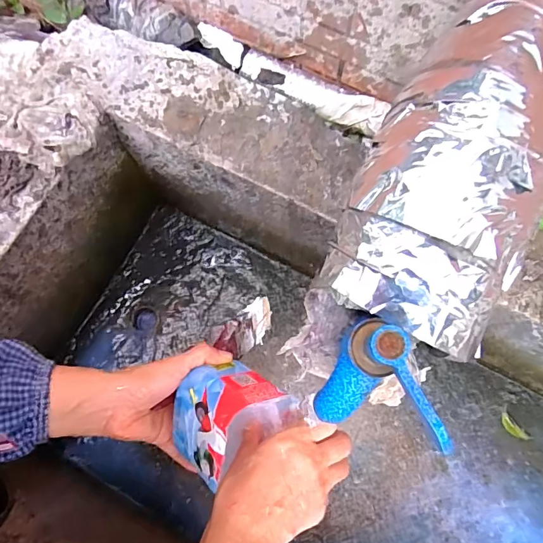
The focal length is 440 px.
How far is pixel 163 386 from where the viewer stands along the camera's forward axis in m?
0.375

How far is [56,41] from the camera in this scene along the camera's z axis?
597 millimetres

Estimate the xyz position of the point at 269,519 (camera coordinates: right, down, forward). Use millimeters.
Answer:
(-2, 174, 305)

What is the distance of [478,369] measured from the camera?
764 mm

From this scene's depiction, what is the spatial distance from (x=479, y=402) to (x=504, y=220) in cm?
67.3

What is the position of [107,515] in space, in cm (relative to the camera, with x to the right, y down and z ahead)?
(-23.7, 35.4, 63.2)

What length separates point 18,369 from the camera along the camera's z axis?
1.108ft

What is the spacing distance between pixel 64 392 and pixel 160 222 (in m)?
0.543

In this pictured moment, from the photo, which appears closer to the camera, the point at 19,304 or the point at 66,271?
the point at 19,304

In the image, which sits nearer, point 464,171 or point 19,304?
point 464,171

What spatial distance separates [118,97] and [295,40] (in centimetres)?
31.6

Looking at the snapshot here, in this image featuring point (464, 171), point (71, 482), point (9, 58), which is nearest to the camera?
point (464, 171)

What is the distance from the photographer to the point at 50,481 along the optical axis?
0.635m

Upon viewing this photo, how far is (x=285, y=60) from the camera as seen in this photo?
0.751 meters

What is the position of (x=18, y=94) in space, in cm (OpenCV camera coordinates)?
(-33.2, -23.3, 57.2)

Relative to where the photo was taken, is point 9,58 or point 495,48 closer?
point 495,48

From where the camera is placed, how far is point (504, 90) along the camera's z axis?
0.185 metres

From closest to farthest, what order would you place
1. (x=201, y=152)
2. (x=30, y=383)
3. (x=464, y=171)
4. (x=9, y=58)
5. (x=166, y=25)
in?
1. (x=464, y=171)
2. (x=30, y=383)
3. (x=201, y=152)
4. (x=166, y=25)
5. (x=9, y=58)

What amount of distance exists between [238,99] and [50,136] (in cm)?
24.2

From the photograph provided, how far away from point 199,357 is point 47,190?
0.321m

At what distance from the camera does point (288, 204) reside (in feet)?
1.817

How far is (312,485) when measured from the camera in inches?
12.57

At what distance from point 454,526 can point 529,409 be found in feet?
0.763
